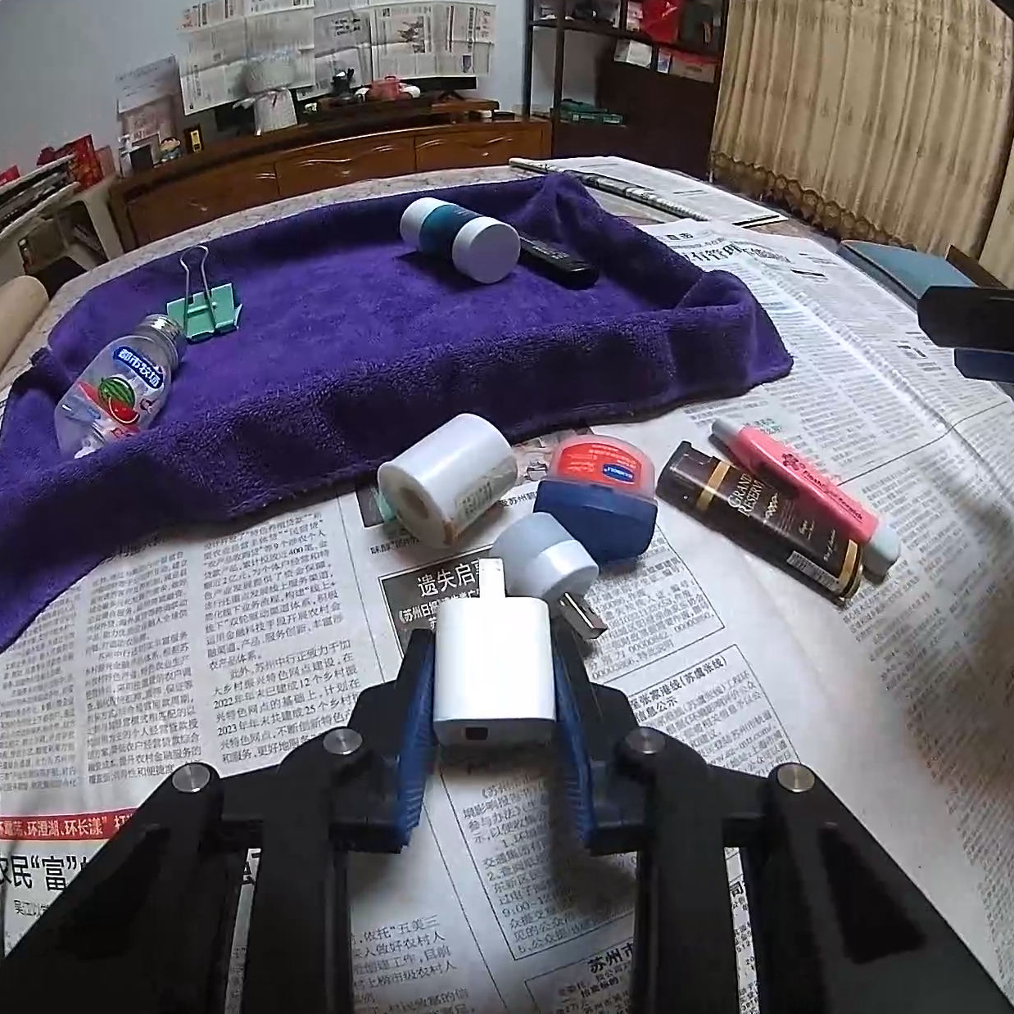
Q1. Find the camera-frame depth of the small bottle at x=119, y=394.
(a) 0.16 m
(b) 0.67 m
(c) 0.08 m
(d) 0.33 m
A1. a

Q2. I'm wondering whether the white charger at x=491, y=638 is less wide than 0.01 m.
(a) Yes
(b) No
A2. b

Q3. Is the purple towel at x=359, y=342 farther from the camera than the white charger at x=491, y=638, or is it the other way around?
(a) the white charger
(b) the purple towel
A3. b

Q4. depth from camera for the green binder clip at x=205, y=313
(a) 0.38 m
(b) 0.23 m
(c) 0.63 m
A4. b

